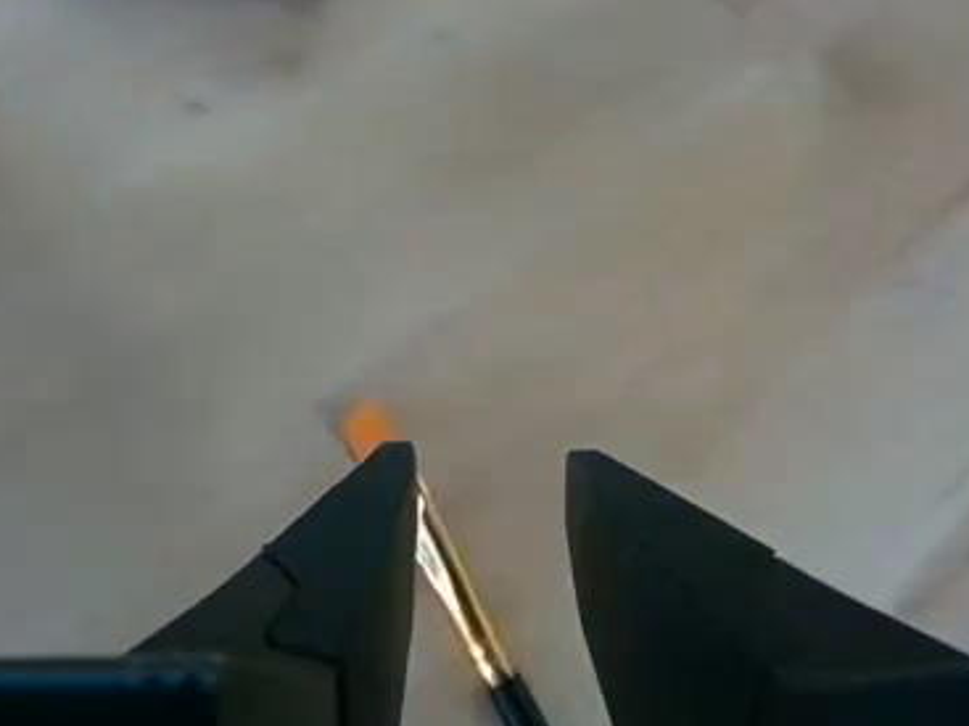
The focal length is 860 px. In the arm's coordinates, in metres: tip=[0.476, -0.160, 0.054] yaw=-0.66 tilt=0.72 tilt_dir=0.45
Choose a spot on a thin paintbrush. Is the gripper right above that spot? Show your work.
Thin paintbrush: pixel (460, 616)
Where the gripper would land: (399, 504)
Error right in the image ≈ 0.010 m
Error up in the image ≈ -0.018 m
Image right, in the arm's axes = (cos(yaw), sin(yaw)) = (cos(-0.66), sin(-0.66)) = (0.790, -0.613)
Image up, in the arm's axes = (-sin(yaw), cos(yaw)) = (0.613, 0.790)
Move = error right × image right + error up × image up = 0.010 × (0.790, -0.613) + (-0.018) × (0.613, 0.790) = (-0.003, -0.020) m
Target = tip + move = (0.476, -0.160) + (-0.003, -0.020) = (0.473, -0.180) m
Distance to move = √((-0.003)² + (-0.020)²) = 0.02022 m
Lined up (within 0.02 m)? 0.02022 ≥ 0.02, so no
